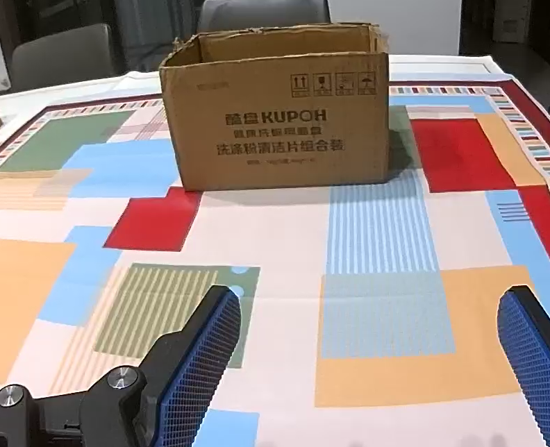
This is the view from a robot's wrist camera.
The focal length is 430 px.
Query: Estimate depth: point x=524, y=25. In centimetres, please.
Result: 290.9 cm
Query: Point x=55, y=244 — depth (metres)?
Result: 0.454 m
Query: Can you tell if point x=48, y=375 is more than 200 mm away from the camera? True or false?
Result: true
